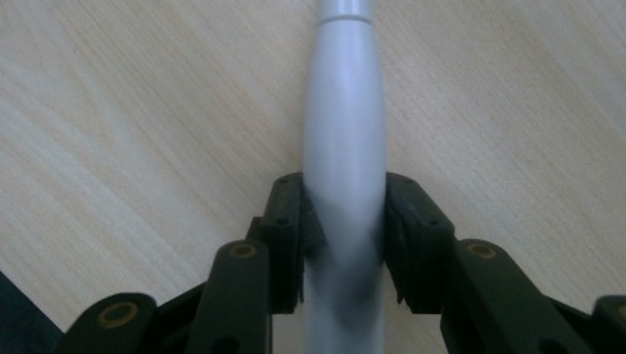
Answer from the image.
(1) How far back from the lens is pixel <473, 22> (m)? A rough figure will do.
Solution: around 0.11 m
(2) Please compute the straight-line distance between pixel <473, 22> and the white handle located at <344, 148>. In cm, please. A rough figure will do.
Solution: around 7 cm
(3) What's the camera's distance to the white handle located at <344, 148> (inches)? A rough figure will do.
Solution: around 3 in
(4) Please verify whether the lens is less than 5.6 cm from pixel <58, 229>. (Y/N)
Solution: N
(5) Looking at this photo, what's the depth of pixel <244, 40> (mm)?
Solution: around 111 mm
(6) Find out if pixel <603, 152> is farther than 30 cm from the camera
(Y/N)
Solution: N
